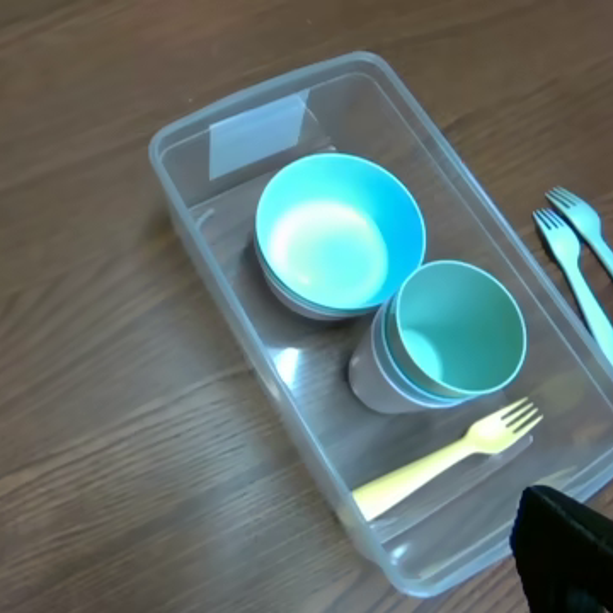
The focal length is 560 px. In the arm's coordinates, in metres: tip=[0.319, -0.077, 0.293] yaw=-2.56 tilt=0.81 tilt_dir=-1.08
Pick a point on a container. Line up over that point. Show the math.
Container: at (332, 108)
Where the gripper would land: (202, 506)
Offset right in the picture ≈ 0.089 m
Offset up in the picture ≈ 0.288 m
Picture right, in the arm's axes = (cos(yaw), sin(yaw)) = (cos(-2.56), sin(-2.56)) = (-0.836, -0.549)
Picture up, in the arm's axes = (-sin(yaw), cos(yaw)) = (0.549, -0.836)
Move = offset right × picture right + offset up × picture up = 0.089 × (-0.836, -0.549) + 0.288 × (0.549, -0.836) = (0.084, -0.290) m
Goal = tip + move = (0.319, -0.077) + (0.084, -0.290) = (0.403, -0.367) m
Length of the move = √(0.084² + (-0.290)²) = 0.302 m
Lined up to begin with (within 0.02 m)? 0.302 ≥ 0.02, so no
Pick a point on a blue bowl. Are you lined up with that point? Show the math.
Blue bowl: at (339, 223)
Where the gripper would land: (202, 506)
Offset right in the picture ≈ 0.100 m
Offset up in the picture ≈ 0.211 m
Picture right, in the arm's axes = (cos(yaw), sin(yaw)) = (cos(-2.56), sin(-2.56)) = (-0.836, -0.549)
Picture up, in the arm's axes = (-sin(yaw), cos(yaw)) = (0.549, -0.836)
Move = offset right × picture right + offset up × picture up = 0.100 × (-0.836, -0.549) + 0.211 × (0.549, -0.836) = (0.032, -0.231) m
Goal = tip + move = (0.319, -0.077) + (0.032, -0.231) = (0.351, -0.308) m
Length of the move = √(0.032² + (-0.231)²) = 0.233 m
Lined up (within 0.02 m)? 0.233 ≥ 0.02, so no
